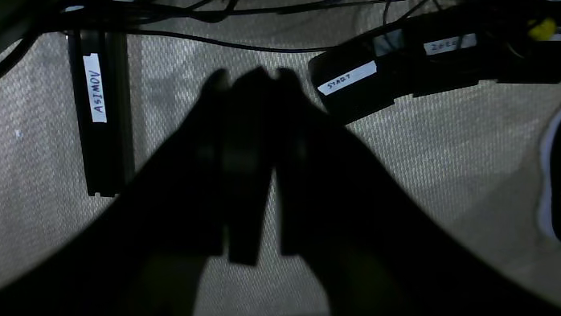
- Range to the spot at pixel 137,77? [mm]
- 555 mm
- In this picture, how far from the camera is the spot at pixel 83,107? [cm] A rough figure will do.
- 54 cm
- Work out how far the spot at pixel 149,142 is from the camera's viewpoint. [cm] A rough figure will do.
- 61 cm
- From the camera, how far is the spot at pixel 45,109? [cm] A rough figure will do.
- 57 cm
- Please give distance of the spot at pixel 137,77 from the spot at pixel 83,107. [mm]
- 75 mm
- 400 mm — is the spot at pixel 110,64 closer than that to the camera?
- no
